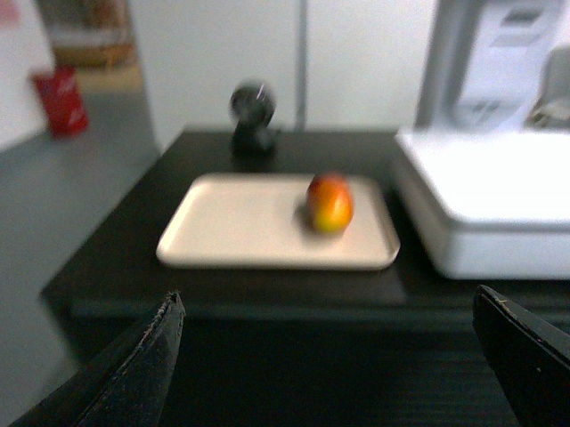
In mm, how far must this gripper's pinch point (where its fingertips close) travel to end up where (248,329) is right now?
315

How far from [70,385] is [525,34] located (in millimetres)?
703

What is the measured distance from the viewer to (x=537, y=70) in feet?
1.890

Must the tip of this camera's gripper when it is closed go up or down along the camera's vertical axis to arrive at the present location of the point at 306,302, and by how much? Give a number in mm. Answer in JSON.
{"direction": "down", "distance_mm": 65}

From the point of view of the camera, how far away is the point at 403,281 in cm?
40.8

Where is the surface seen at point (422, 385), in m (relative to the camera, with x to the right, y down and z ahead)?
(0.154, 0.198, 0.428)

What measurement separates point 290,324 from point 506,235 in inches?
9.58

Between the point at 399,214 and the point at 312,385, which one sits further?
the point at 399,214

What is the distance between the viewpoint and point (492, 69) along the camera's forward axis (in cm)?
57.7

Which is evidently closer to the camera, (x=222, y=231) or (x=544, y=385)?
(x=544, y=385)

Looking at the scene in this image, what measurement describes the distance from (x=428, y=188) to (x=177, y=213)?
1.118 ft

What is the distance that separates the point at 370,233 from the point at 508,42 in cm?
38.3

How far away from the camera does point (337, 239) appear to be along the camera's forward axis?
475 millimetres

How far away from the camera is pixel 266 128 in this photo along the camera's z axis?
2.457 ft

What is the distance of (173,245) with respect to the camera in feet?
1.537

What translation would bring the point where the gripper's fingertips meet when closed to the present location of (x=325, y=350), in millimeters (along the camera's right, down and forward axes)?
(26, 123, 304)

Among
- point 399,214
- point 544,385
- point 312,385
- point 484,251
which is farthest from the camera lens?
point 399,214

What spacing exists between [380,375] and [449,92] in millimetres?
491

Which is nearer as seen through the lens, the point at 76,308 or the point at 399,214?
the point at 76,308

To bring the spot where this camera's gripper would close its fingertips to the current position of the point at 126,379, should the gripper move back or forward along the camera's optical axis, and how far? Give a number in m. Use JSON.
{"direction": "back", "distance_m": 0.028}

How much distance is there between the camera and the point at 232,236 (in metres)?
0.487

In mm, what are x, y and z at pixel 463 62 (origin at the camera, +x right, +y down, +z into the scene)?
(277, -262, 583)

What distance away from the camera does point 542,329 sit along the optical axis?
0.079 meters

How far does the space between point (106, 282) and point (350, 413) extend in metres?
0.341

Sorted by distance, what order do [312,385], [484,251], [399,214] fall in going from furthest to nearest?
1. [399,214]
2. [312,385]
3. [484,251]

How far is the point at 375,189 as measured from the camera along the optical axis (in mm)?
598

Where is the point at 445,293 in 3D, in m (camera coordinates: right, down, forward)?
(0.166, 0.079, 0.392)
